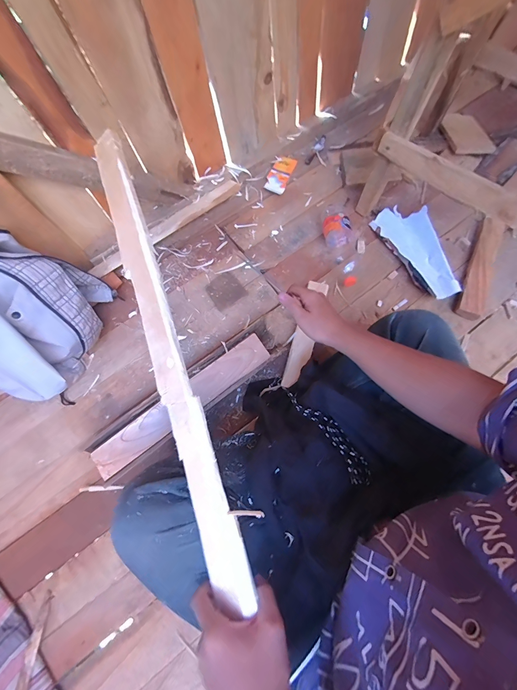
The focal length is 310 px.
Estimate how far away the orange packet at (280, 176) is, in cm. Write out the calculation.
Endpoints: (288, 157), (271, 192)
Real size ≈ 10.4 cm
Size in the image = √((288 − 271)² + (192 − 157)²) = 39 px
Depth = focal length × real size / size in the image = 310 × 10.4 / 39 = 82.7 cm
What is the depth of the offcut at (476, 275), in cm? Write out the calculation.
Endpoints: (496, 218), (465, 318)
Real size ≈ 24.2 cm
Size in the image = √((496 − 465)² + (318 − 218)²) = 105 px
Depth = focal length × real size / size in the image = 310 × 24.2 / 105 = 71.4 cm
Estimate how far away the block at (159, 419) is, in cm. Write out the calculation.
Endpoints: (97, 468), (263, 345)
Real size ≈ 40.5 cm
Size in the image = √((263 − 97)² + (468 − 345)²) = 207 px
Depth = focal length × real size / size in the image = 310 × 40.5 / 207 = 60.7 cm
